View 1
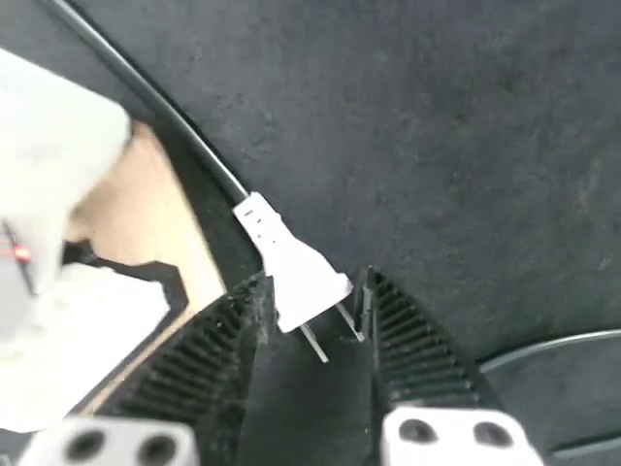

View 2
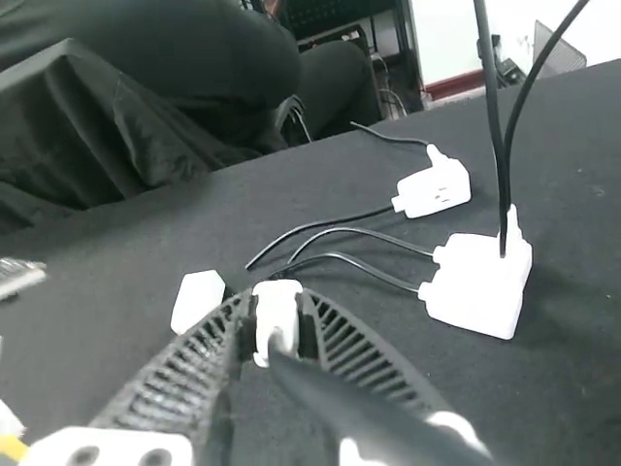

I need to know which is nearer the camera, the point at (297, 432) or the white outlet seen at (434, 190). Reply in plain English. It's the point at (297, 432).
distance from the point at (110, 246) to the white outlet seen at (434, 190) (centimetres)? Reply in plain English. It's about 32.8 centimeters.
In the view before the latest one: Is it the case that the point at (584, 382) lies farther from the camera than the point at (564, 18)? yes
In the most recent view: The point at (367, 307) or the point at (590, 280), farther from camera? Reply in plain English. The point at (367, 307).
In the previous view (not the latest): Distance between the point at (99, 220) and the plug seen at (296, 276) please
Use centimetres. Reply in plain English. I get 6.2 centimeters.
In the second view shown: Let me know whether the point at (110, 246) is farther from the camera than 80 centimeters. no
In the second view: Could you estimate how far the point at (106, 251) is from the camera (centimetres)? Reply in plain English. Close to 45.0 centimeters.
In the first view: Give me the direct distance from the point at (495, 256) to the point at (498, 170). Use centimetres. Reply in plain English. It comes to 2.5 centimeters.
